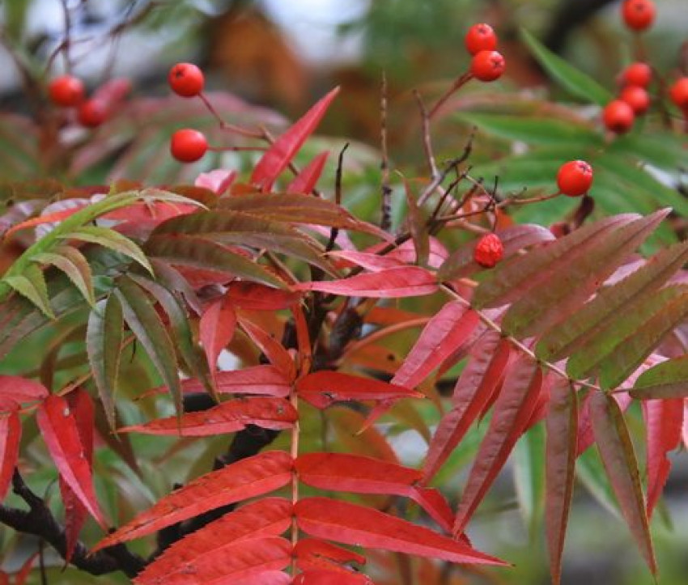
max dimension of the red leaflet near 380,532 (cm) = 6
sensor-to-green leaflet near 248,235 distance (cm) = 52
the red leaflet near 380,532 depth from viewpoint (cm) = 49
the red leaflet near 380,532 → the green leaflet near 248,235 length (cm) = 9
